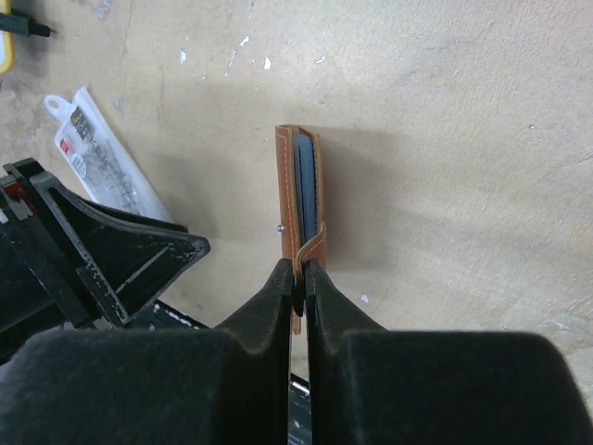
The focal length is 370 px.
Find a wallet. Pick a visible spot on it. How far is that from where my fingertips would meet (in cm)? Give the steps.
Where the fingertips would meet: pixel (299, 266), depth: about 15.0 cm
Wallet: pixel (301, 227), depth: about 15.5 cm
Ahead = object depth - fingertip depth = 15.5 - 15.0 = 0.5 cm
Right of the fingertips: about 0.1 cm
Down from the fingertips: about -1.6 cm
Distance = sqrt(ahead^2 + right^2 + down^2) = sqrt(0.5^2 + 0.1^2 + (-1.6)^2) = 1.7 cm
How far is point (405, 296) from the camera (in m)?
0.23
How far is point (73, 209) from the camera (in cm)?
19.6
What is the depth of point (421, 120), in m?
0.20
